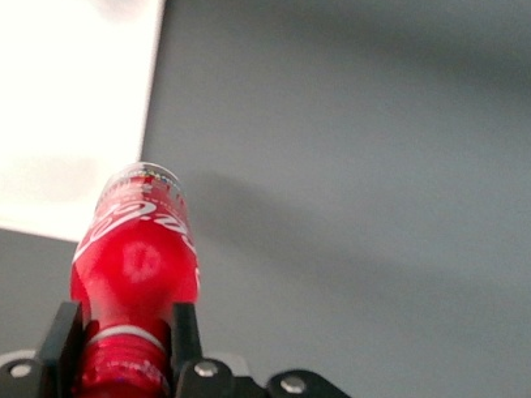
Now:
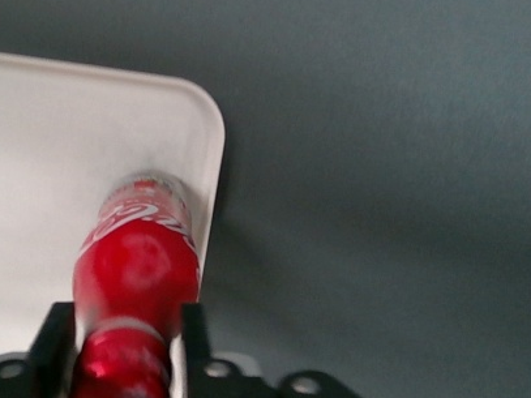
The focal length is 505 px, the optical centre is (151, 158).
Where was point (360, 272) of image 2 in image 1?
[282, 56]
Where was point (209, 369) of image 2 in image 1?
on the gripper
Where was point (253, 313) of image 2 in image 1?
[195, 92]
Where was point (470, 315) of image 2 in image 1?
[365, 89]
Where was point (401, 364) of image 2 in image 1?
[309, 129]
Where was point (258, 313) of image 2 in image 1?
[199, 91]
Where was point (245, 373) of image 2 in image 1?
on the gripper
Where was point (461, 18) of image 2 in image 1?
out of view
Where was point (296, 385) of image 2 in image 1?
on the gripper
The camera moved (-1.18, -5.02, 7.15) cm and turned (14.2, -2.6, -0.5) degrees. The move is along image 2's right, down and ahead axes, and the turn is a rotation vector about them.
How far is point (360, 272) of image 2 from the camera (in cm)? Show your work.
In image 1: (282, 56)
Lens distortion: small
Corrected for the turn = (282, 56) rotated by (-14.2, 2.6, 0.5) degrees = (305, 183)
Shift in y = 183 - 272 = -89 px
Pixels from centre = 183 - 158 = 25 px
Depth = (focal length * move down - pixels from centre * move ahead) / shift = (505 * (-5.02) - 25 * 7.15) / (-89) = (-2535.1 - 178.75) / (-89) = -2713.85 / (-89) = 30.5 cm
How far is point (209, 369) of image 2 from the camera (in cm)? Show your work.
In image 1: it moves with the camera, so can't triangulate
Depth by eye ~ 10.8 cm
